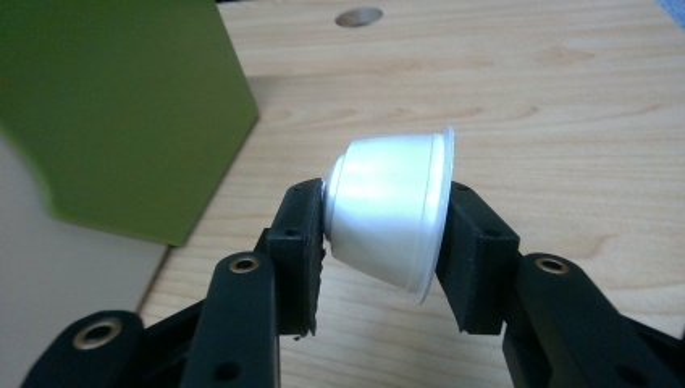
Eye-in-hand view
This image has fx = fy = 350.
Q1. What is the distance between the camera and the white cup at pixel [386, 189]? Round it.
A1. 9 centimeters.

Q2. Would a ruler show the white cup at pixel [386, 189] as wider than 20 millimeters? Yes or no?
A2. Yes.

